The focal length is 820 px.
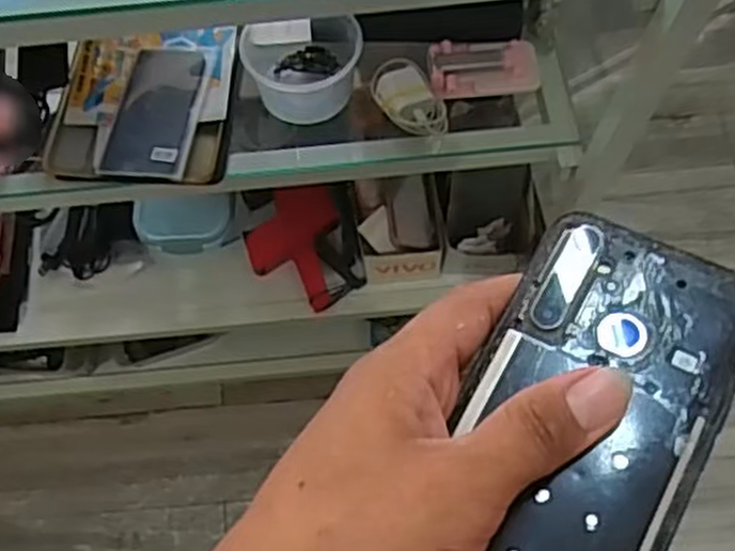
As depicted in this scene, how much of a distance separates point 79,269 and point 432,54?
0.541 meters

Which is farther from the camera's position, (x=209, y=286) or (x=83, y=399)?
(x=83, y=399)

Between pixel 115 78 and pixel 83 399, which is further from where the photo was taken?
pixel 83 399

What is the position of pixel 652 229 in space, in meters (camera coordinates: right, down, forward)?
(0.495, -0.081, 1.457)

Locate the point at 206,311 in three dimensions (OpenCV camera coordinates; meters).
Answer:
(-0.208, 0.046, 1.058)

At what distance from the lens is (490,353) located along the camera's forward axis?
10.70 inches

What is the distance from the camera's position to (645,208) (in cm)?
145.8

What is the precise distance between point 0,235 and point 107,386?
0.328 m

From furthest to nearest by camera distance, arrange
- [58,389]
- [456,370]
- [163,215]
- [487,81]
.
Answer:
[58,389] > [163,215] > [487,81] > [456,370]

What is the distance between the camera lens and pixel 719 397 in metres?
0.256

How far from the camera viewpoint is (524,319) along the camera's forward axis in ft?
0.900

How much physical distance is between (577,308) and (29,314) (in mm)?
937

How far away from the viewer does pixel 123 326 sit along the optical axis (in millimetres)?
1069

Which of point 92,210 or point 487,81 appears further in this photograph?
point 92,210

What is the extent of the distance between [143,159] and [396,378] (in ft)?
1.968

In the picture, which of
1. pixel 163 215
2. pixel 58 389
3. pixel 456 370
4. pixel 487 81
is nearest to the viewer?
pixel 456 370

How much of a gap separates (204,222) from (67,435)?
48.4 cm

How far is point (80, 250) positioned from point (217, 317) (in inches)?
7.89

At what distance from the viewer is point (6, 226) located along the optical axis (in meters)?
1.066

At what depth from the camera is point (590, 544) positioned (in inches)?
9.54

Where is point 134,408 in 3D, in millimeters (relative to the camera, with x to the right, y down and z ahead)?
(-379, 216, 1324)

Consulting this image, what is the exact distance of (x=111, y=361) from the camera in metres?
1.283

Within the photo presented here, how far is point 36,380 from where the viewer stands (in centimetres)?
125.0
